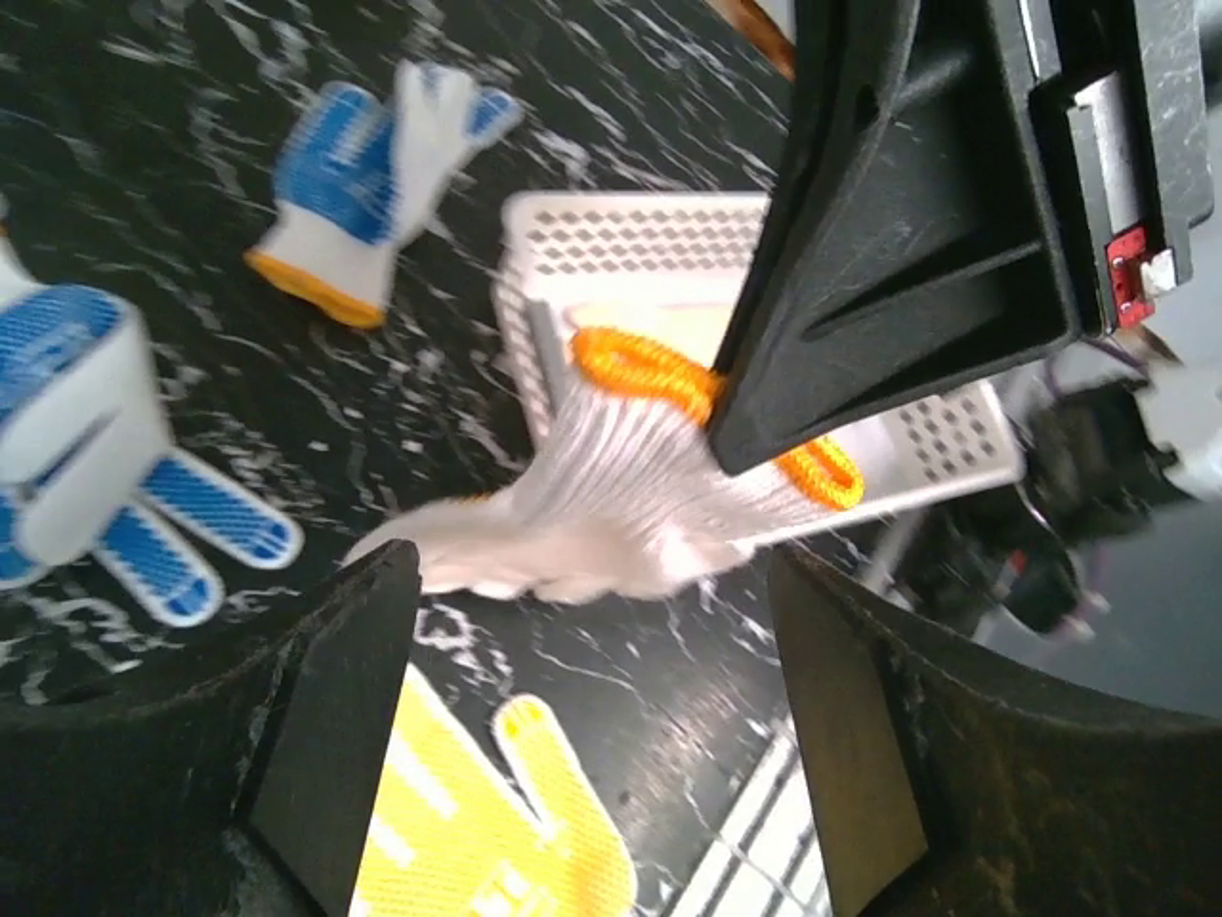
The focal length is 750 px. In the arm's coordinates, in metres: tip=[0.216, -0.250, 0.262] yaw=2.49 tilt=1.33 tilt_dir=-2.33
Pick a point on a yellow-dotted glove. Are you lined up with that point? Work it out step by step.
Yellow-dotted glove: at (455, 845)
Spot straight below the gripper: (398, 708)
Error right in the image ≈ 0.032 m
Error up in the image ≈ -0.060 m
Image right, in the arm's axes = (cos(yaw), sin(yaw)) = (cos(2.49), sin(2.49)) = (-0.795, 0.606)
Image up, in the arm's axes = (-sin(yaw), cos(yaw)) = (-0.606, -0.795)
Move = error right × image right + error up × image up = 0.032 × (-0.795, 0.606) + (-0.060) × (-0.606, -0.795) = (0.011, 0.067) m
New position = tip + move = (0.216, -0.250) + (0.011, 0.067) = (0.227, -0.183) m
Length of the move = √(0.011² + 0.067²) = 0.068 m
Lined up (within 0.02 m)? 0.068 ≥ 0.02, so no
